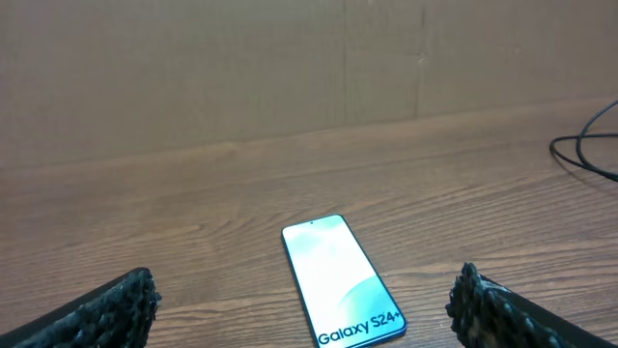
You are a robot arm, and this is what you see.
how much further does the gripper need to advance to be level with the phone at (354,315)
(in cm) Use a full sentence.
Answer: For the fingertips to be even with the phone, the arm must advance 11.0 cm.
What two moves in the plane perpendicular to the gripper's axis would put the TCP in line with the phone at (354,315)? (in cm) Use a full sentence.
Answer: Aligning the claw with the phone at (354,315) in the gripper's own frame takes 3.8 cm to the right and 14.6 cm down.
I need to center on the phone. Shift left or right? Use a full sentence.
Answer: Relative to the end effector, the phone falls on the right.
